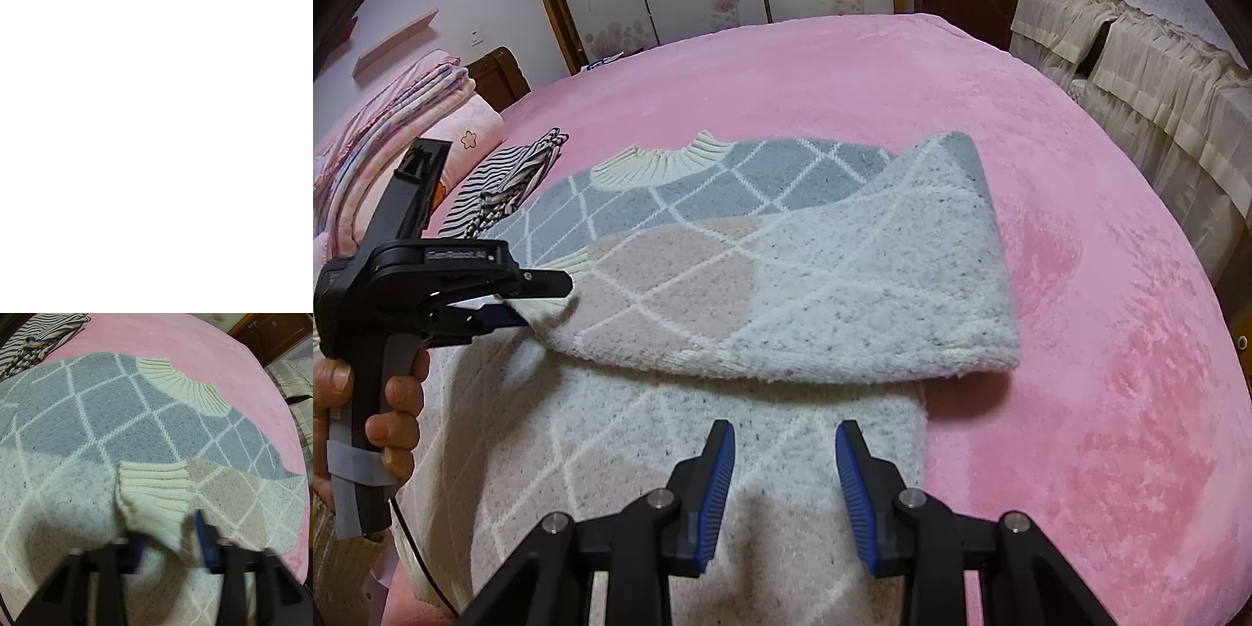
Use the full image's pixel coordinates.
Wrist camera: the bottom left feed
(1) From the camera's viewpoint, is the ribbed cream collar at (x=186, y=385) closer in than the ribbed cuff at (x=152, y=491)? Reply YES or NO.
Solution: NO
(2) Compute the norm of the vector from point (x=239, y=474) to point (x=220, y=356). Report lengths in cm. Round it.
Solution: About 43cm.
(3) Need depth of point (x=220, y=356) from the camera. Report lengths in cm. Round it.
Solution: Looks like 35cm.
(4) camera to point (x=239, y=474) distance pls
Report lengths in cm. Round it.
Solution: The camera is 17cm from point (x=239, y=474).
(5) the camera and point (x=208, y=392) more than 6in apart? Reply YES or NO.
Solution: YES
